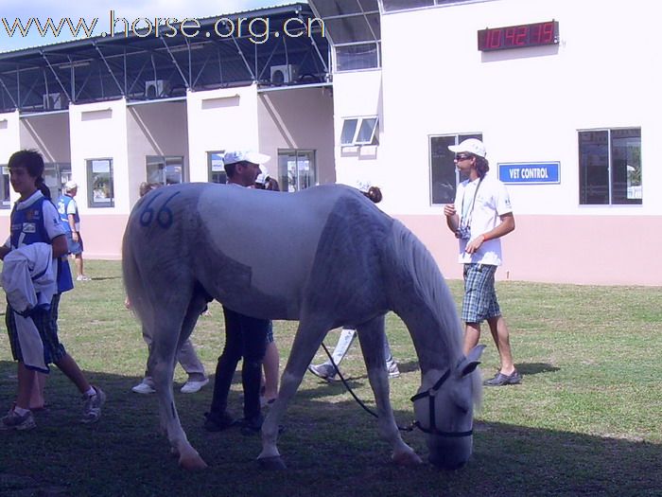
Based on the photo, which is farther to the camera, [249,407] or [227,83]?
[227,83]

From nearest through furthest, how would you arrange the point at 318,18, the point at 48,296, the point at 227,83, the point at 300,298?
the point at 300,298 → the point at 48,296 → the point at 318,18 → the point at 227,83

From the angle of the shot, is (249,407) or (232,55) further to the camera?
(232,55)

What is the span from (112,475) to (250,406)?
1.33m

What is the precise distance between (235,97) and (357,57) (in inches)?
165

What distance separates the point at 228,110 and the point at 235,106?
0.26 metres

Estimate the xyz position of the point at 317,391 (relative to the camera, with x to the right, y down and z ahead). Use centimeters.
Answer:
(-11, 119, 825)

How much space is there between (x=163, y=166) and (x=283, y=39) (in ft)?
17.7

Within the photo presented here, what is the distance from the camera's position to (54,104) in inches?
1159

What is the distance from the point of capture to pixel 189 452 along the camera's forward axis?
587 centimetres

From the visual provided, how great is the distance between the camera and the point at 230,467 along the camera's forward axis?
5.88 metres

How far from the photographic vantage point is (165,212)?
6102mm

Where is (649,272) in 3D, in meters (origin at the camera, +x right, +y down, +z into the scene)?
(5.19, 0.39, 16.08)

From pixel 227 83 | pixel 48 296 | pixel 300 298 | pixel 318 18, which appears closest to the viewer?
pixel 300 298

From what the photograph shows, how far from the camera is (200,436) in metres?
6.62

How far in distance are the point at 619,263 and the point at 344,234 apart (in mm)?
11712

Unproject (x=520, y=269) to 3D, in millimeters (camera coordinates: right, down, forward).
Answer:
(3342, 367, 17391)

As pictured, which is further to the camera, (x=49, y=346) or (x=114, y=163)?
(x=114, y=163)

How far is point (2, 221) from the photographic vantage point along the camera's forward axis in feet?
96.1

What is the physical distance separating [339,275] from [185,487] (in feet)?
4.75

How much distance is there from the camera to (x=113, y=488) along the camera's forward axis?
17.7 ft

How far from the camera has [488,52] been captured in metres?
17.6

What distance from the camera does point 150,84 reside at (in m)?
26.4
